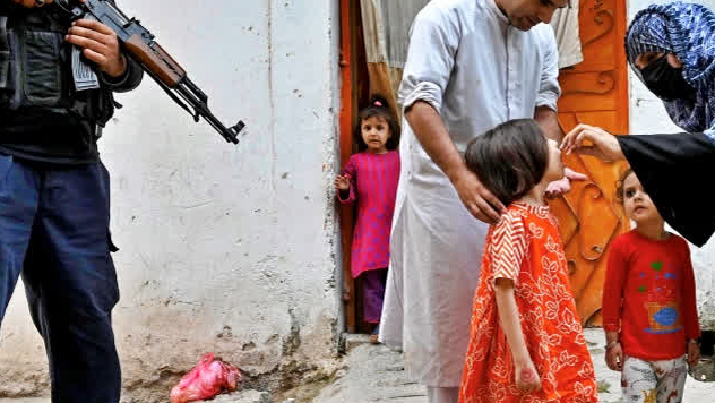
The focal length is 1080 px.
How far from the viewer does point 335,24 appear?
5046 millimetres

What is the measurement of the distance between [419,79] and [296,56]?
2.07 metres

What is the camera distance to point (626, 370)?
3130 millimetres

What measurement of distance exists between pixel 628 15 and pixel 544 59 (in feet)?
5.75

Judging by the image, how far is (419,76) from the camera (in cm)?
300

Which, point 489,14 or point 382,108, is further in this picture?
point 382,108

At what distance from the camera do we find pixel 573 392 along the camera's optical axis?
8.96ft

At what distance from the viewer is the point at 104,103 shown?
2986 mm

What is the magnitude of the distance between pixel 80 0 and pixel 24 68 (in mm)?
245

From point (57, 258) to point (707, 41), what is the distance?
1.80 m

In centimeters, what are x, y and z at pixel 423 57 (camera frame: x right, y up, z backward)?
(19, 40, -301)

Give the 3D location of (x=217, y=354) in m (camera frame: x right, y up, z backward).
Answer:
(-0.64, -0.71, -5.10)

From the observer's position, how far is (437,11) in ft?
9.97

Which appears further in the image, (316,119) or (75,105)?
(316,119)

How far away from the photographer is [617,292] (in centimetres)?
316

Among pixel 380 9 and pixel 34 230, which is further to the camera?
pixel 380 9

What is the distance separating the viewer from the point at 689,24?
2.80 metres

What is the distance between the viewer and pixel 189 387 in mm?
4903

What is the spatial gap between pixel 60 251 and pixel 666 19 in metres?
1.71

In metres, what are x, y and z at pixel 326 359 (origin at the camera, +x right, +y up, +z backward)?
(-0.14, -0.72, -4.98)

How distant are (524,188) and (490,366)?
47 centimetres
